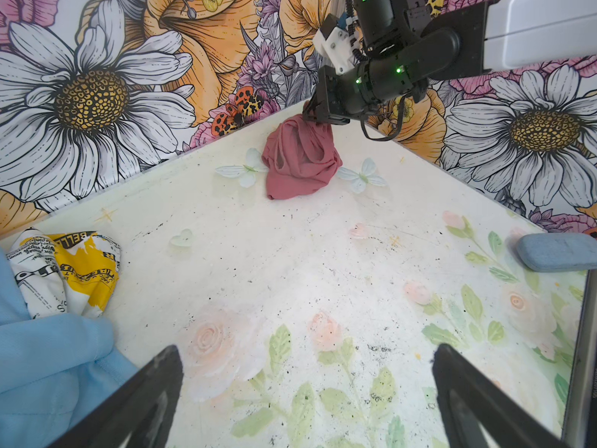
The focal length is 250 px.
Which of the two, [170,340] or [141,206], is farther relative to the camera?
[141,206]

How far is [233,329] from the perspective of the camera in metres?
0.346

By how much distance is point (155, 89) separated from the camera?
45.4 centimetres

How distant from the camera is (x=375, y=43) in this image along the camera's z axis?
1.005ft

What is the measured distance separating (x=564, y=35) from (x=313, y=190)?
1.192ft

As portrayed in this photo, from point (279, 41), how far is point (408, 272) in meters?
0.539

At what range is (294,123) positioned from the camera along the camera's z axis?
1.562ft

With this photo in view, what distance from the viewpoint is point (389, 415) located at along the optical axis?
0.302 meters

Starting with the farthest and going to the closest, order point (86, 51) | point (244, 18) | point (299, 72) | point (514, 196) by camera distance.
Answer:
point (299, 72), point (514, 196), point (244, 18), point (86, 51)

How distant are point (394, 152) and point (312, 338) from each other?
1.482 feet

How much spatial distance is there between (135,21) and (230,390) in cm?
49.5

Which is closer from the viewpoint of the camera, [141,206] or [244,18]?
[141,206]

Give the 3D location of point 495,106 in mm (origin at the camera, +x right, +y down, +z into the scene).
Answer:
(412, -229, 506)

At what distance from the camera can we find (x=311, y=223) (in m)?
0.458

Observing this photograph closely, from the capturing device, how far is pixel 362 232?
17.91 inches

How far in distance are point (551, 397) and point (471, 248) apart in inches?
8.37

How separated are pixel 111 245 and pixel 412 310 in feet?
1.463

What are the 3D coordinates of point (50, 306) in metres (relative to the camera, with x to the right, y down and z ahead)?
(-0.255, 0.079, 0.279)

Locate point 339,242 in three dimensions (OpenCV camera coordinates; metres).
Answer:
(0.072, 0.030, 0.438)

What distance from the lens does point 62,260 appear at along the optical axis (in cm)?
31.8

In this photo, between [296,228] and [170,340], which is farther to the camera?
[296,228]

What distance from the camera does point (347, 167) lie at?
555mm

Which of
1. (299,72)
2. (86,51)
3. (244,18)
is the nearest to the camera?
(86,51)
